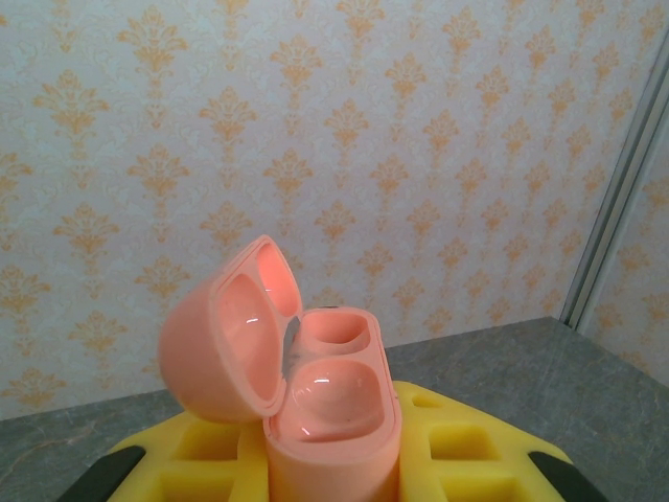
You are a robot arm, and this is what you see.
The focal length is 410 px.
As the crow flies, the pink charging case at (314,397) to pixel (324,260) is 48.6cm.
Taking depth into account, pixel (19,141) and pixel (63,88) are 6.3cm apart.
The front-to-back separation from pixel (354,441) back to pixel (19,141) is 30.9cm.
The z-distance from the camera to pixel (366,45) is 46.7cm.
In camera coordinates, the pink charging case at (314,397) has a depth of 7.4cm.
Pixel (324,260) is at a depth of 56.0cm.
